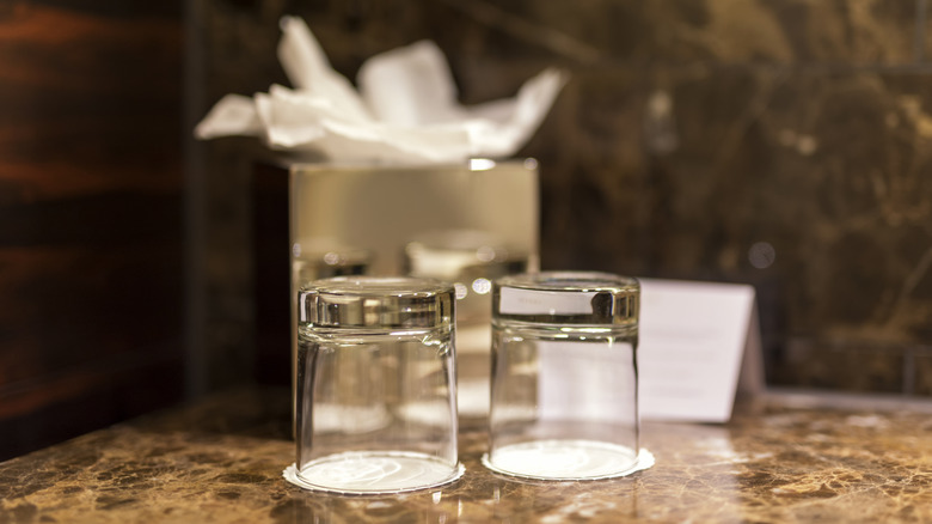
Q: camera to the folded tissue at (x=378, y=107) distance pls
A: 84.5 cm
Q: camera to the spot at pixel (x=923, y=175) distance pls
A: 87.5 cm
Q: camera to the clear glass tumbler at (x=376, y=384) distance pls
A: 78.7 cm
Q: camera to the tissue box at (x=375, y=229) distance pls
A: 79.7 cm
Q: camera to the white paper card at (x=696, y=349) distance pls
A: 84.3 cm
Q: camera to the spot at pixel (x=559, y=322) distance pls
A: 71.6 cm
